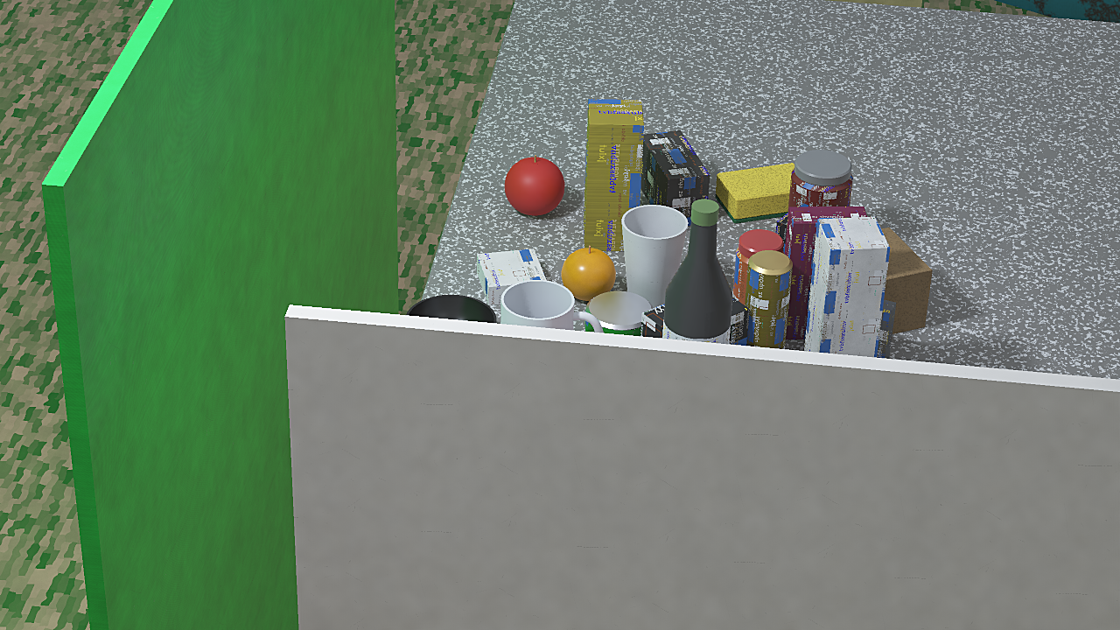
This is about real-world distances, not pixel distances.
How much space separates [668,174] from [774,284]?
34.6 cm

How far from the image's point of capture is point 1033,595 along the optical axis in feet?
7.364

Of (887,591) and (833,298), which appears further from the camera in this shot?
(833,298)

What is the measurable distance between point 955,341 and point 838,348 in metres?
0.225

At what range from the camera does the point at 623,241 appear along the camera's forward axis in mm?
2932

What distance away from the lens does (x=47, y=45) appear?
17.154 feet

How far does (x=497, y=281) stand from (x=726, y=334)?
403 millimetres

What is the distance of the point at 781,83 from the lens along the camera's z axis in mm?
3472

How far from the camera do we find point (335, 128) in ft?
11.173

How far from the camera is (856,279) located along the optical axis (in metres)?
2.705

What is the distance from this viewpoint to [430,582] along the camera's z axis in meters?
2.326

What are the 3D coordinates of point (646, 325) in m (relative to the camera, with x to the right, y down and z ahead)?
(0.103, 0.012, 2.808)

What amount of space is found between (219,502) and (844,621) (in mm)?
906

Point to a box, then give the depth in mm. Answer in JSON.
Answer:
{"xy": [673, 172], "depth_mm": 3089}

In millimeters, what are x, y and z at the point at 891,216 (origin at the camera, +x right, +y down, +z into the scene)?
(446, -132, 3160)

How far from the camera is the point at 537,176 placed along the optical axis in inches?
121.66

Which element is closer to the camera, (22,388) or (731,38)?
(731,38)
